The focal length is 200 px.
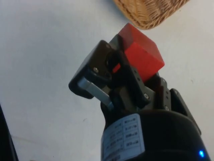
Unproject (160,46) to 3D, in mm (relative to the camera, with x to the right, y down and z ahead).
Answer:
(130, -94, 506)

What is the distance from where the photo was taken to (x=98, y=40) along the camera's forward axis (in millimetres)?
482

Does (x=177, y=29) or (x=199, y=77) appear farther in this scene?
(x=199, y=77)

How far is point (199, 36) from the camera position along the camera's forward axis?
1.640 ft

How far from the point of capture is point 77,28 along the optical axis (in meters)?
0.461

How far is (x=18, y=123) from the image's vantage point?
2.050 ft

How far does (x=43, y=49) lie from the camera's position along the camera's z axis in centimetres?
48.5

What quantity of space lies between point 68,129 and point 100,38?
330mm

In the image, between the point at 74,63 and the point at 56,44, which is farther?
the point at 74,63

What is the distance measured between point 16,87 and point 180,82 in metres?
0.450

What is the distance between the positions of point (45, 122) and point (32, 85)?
0.143 m

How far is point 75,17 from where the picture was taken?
445mm

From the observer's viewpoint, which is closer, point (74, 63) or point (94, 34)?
point (94, 34)

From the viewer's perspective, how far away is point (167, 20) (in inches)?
18.42

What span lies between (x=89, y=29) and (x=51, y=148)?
0.453 meters

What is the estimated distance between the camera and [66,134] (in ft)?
2.213

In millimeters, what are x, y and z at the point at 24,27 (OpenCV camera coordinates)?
(-182, -124, 450)
